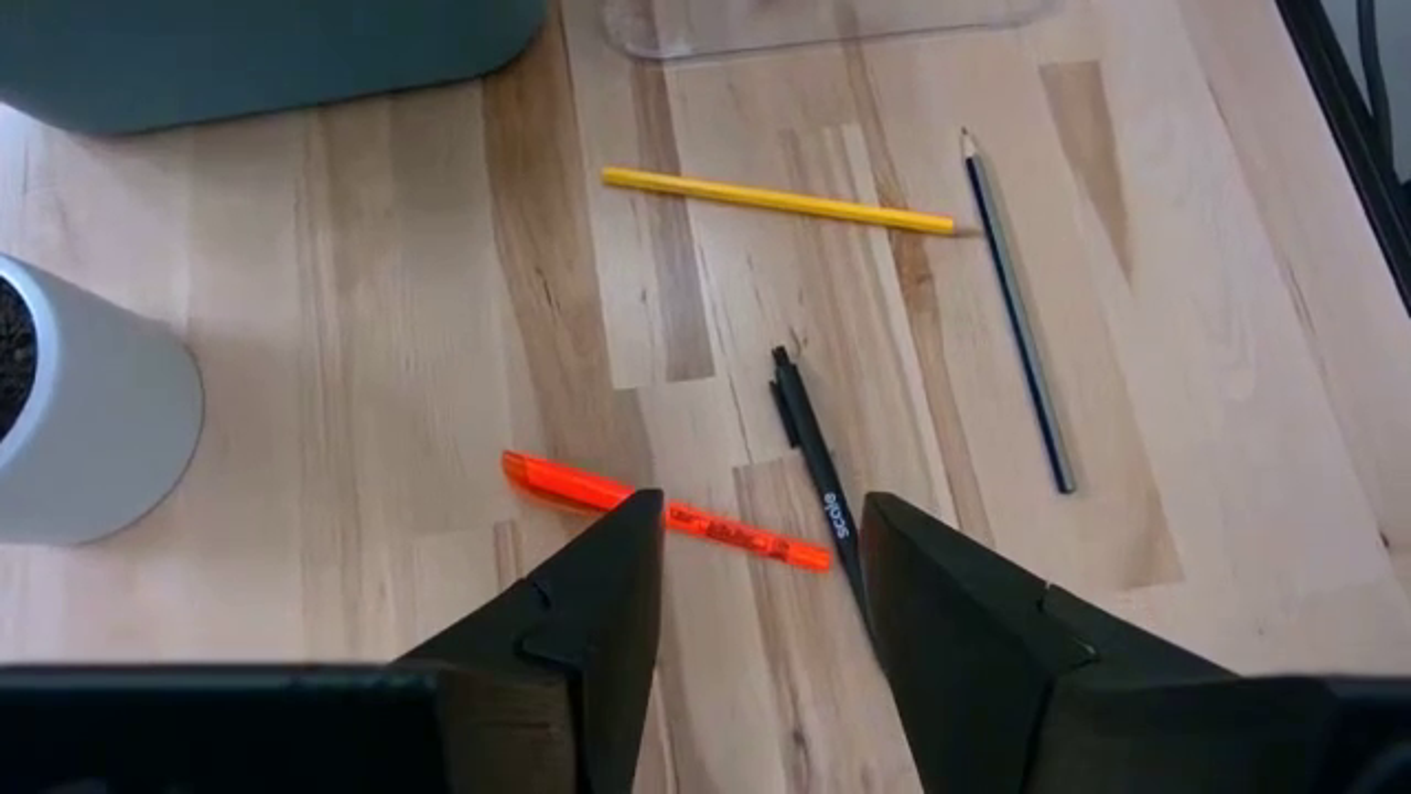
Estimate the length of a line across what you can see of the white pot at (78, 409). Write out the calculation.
Real size ≈ 9.3 cm
Opposite edges: (102, 298), (102, 537)
Size in pixels = 537 − 298 = 239 px
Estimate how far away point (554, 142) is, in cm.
33.3
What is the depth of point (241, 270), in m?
0.31
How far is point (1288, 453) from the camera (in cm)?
31.1
